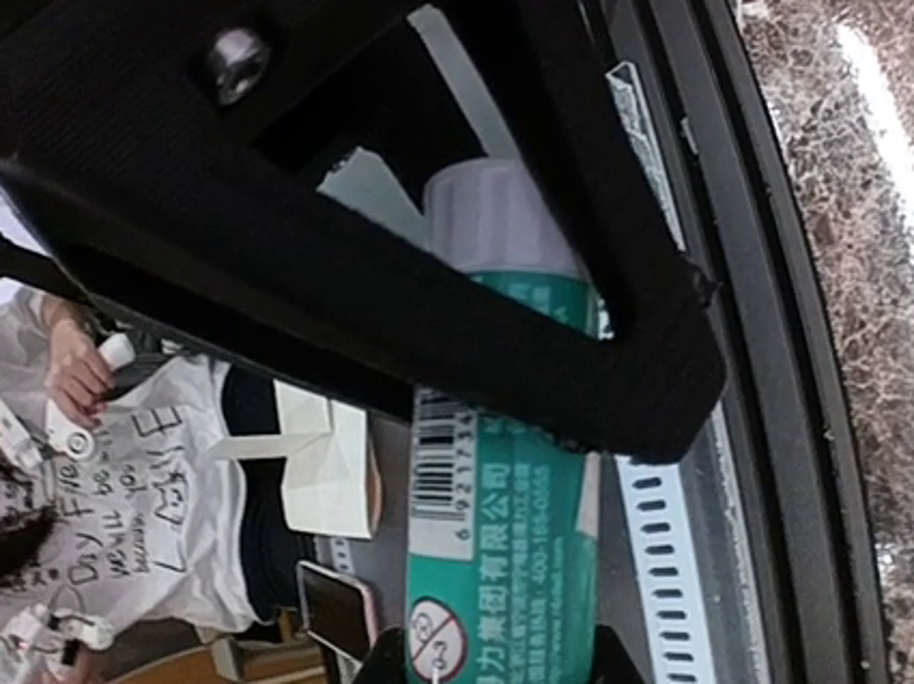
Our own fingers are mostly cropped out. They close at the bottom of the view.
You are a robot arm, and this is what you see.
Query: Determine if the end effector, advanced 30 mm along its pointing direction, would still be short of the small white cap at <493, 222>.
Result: no
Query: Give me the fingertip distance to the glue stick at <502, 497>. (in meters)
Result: 0.032
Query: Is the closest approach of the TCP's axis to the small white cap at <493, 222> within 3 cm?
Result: no
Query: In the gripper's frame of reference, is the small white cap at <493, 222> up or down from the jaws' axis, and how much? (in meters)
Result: 0.057 up
